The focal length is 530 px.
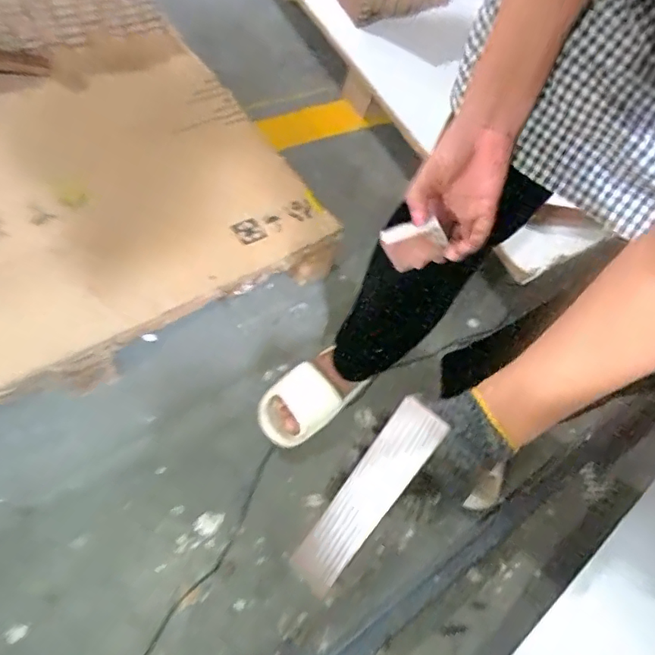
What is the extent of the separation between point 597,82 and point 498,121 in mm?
86

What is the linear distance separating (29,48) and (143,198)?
34.6 cm

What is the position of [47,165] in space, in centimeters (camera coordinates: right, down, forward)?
(-58.0, -33.5, 110.1)

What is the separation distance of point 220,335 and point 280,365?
12.8 cm

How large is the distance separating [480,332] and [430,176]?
692 mm

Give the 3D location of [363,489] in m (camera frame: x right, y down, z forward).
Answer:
(0.028, 0.127, 0.418)

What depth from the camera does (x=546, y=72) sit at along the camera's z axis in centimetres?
47.6

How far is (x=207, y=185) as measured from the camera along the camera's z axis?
1238 millimetres

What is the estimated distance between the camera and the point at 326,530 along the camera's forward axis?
42.9 centimetres

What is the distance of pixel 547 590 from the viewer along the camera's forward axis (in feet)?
2.954

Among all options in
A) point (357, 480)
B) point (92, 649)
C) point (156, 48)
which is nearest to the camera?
point (357, 480)

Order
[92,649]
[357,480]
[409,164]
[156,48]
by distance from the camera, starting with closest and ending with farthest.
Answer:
[357,480]
[92,649]
[156,48]
[409,164]

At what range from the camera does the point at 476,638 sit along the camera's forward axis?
2.788ft

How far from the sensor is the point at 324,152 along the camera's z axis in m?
1.289

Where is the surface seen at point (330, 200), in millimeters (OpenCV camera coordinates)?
(6, -307, 1286)

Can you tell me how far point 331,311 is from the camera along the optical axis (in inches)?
43.03

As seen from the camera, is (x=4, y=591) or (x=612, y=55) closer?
(x=612, y=55)

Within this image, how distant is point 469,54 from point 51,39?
0.941 meters

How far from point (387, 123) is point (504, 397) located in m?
1.125

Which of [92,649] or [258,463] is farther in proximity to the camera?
[258,463]

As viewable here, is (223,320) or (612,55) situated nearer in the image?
(612,55)

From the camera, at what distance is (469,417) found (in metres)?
0.458

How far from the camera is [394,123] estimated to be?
133.8 centimetres
